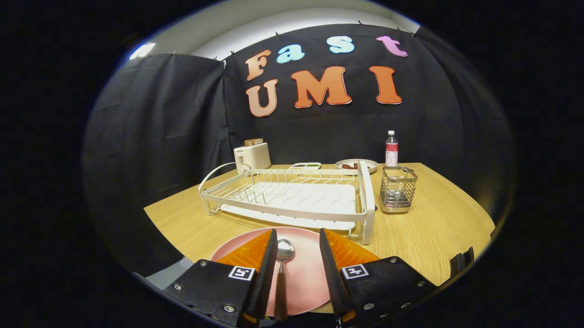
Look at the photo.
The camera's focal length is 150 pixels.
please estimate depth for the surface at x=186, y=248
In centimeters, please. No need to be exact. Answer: 21 cm or so.
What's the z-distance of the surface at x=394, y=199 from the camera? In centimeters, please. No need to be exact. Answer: Roughly 27 cm from the viewpoint.
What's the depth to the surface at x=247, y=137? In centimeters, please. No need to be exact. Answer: 108 cm.
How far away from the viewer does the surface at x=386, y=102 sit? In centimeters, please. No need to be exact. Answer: 65 cm, roughly.
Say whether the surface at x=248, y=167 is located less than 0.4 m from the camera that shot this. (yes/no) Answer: no
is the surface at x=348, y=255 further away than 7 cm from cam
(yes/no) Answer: yes
